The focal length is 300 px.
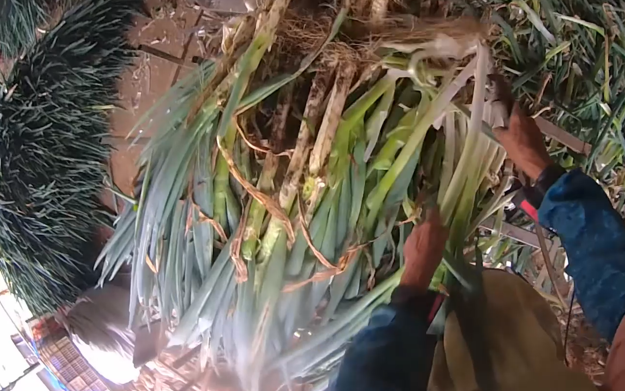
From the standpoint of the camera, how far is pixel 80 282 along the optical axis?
4.171 feet

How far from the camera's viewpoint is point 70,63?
99.9cm

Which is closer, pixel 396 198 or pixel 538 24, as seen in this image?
pixel 396 198

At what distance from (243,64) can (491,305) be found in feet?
2.190

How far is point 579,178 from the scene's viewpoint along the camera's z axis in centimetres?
25.4

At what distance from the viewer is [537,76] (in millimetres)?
834

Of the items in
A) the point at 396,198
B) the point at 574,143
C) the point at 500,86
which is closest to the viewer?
the point at 500,86

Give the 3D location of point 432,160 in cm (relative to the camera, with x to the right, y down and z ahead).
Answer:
(27.6, -8.0, 64.1)

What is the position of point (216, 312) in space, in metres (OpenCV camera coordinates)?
(-0.210, 0.257, 0.592)

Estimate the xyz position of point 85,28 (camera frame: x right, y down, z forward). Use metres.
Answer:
(-1.119, -0.812, 0.965)

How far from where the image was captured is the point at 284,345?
2.108 feet

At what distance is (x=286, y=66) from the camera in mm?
534

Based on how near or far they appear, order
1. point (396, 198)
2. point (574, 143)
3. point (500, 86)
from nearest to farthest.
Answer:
point (500, 86) < point (396, 198) < point (574, 143)

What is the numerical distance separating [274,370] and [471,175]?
664mm

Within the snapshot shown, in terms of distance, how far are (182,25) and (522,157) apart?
151.1 centimetres

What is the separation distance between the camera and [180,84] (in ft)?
2.787

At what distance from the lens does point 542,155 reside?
0.329 m

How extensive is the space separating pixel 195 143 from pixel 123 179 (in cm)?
127.4

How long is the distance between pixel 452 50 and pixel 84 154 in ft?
5.588

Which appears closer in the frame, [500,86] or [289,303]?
[500,86]

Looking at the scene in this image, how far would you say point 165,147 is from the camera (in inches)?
20.92

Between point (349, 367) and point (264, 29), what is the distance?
0.547 m
